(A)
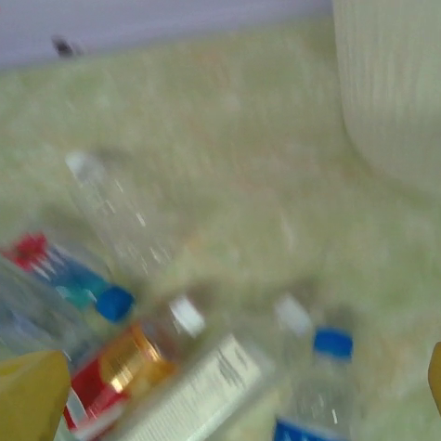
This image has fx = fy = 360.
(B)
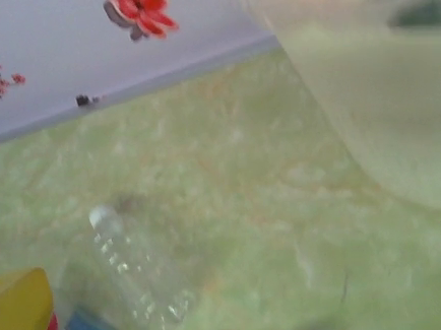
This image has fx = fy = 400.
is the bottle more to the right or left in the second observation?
left
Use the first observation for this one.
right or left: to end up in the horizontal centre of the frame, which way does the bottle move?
right
